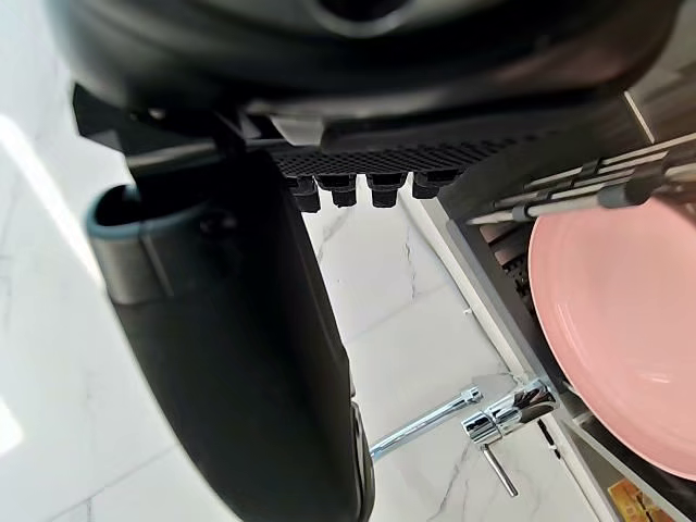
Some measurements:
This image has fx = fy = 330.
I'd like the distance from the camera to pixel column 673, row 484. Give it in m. 0.235 m
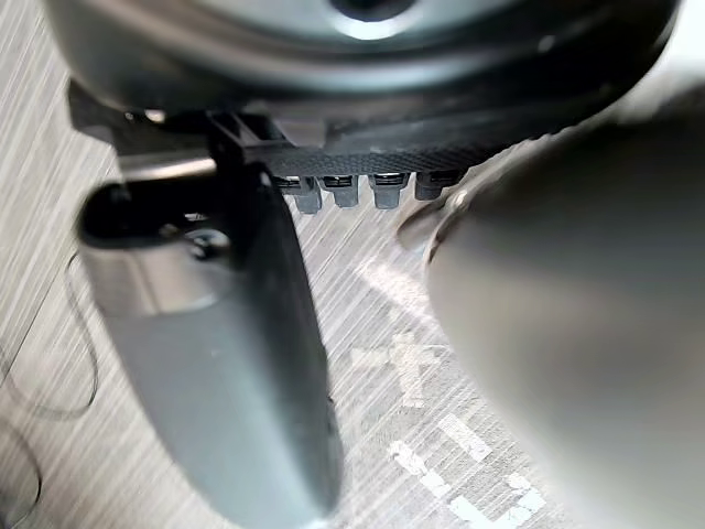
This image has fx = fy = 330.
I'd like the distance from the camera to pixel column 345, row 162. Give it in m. 0.074 m
